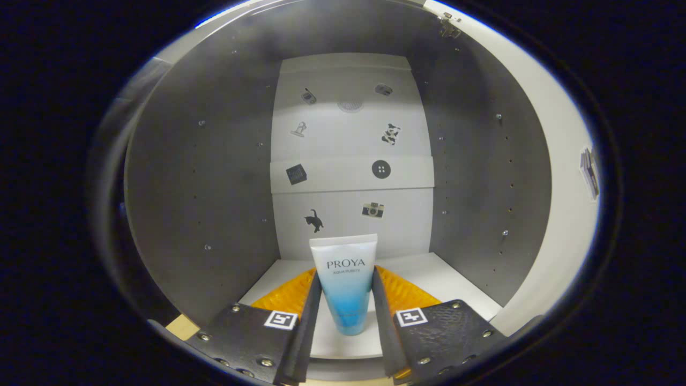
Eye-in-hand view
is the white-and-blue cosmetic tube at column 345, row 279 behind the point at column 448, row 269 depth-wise nope
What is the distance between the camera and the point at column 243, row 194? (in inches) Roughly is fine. From where the picture was taken, the point at column 243, row 194 is about 10 inches away.
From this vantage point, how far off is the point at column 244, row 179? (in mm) Along the camera's viewing axis, the point at column 244, row 179 is 244 millimeters out.
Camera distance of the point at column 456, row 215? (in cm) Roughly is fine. In this image, the depth of the point at column 456, row 215 is roughly 26 centimeters.
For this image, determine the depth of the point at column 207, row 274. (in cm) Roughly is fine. The camera sees the point at column 207, row 274 at a depth of 13 centimeters.
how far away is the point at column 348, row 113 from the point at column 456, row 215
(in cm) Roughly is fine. The straight-line distance between the point at column 456, row 215 and the point at column 348, row 113 is 32 centimeters.
